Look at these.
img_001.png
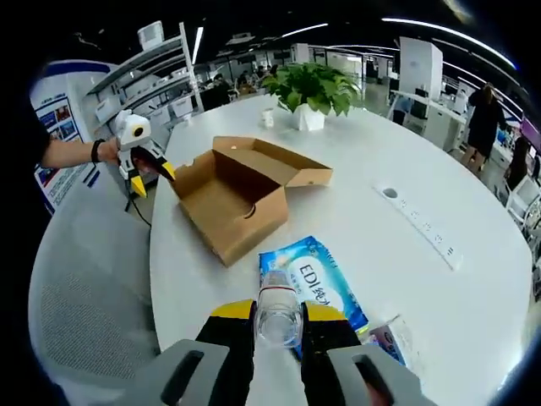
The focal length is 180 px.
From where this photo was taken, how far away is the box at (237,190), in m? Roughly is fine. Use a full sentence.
From the lens, the box at (237,190) is about 0.45 m away.

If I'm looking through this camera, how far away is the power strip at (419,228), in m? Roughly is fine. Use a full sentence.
The picture puts the power strip at (419,228) at a depth of 0.31 m.

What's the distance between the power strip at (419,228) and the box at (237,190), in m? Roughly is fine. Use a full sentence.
Measured in 3D, the distance from the power strip at (419,228) to the box at (237,190) is 0.45 m.

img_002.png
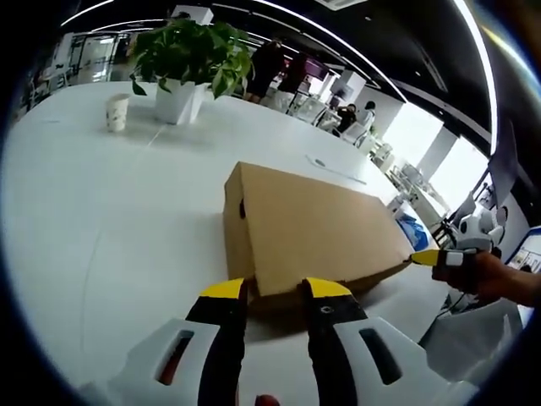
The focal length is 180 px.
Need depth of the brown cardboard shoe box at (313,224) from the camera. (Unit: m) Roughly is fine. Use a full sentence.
The range from the camera to the brown cardboard shoe box at (313,224) is 0.17 m.

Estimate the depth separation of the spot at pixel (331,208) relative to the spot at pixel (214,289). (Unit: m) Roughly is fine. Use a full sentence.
The extra depth of the spot at pixel (331,208) over the spot at pixel (214,289) is 0.11 m.

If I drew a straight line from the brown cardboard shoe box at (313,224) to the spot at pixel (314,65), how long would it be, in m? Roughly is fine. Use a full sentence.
The distance from the brown cardboard shoe box at (313,224) to the spot at pixel (314,65) is 3.60 m.

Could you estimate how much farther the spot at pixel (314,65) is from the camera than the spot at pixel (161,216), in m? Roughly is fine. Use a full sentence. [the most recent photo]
The depth of the spot at pixel (314,65) minus the depth of the spot at pixel (161,216) comes out to 2.39 m.

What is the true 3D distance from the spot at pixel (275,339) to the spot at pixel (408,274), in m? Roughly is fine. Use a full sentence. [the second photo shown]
The distance from the spot at pixel (275,339) to the spot at pixel (408,274) is 0.40 m.

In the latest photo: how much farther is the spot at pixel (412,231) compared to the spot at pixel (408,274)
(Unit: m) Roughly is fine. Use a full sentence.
Subtracting the depth of the spot at pixel (408,274) from that of the spot at pixel (412,231) gives 0.08 m.

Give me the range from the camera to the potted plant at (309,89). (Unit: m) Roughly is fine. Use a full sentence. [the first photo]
The picture puts the potted plant at (309,89) at a depth of 0.51 m.

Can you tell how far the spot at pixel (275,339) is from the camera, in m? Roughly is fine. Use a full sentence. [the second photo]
The z-distance from the camera to the spot at pixel (275,339) is 0.15 m.

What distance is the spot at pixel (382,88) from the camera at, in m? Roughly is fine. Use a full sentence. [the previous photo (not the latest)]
The camera is separated from the spot at pixel (382,88) by 3.58 m.

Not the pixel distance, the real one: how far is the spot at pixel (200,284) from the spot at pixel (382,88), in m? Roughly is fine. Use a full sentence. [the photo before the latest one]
Measured in 3D, the distance from the spot at pixel (200,284) to the spot at pixel (382,88) is 6.09 m.

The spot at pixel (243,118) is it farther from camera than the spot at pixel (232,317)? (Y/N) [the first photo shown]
Y.

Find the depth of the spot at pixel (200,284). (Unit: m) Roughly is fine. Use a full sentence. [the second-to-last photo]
Measured from the camera, the spot at pixel (200,284) is 0.29 m away.

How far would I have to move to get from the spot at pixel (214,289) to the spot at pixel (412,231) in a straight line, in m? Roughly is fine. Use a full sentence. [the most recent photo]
Measured in 3D, the distance from the spot at pixel (214,289) to the spot at pixel (412,231) is 0.56 m.

